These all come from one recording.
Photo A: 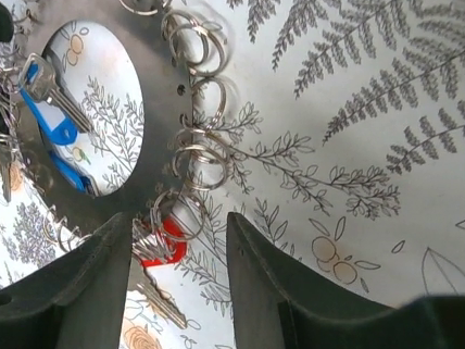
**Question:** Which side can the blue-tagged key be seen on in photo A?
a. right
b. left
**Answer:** b

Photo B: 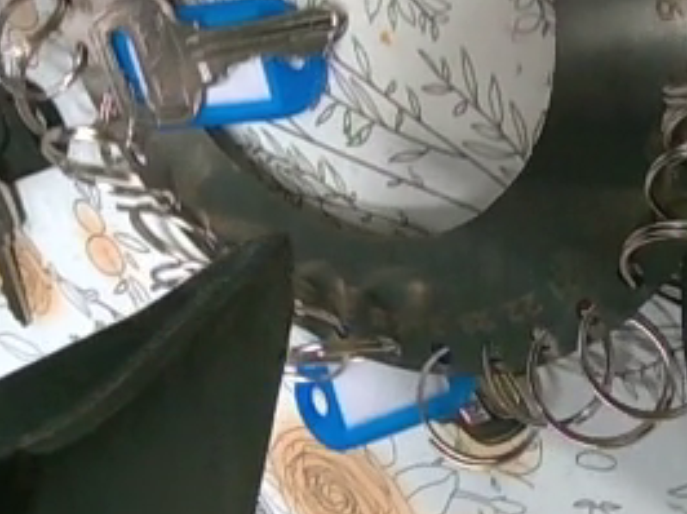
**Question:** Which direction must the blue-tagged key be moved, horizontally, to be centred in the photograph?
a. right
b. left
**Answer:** a

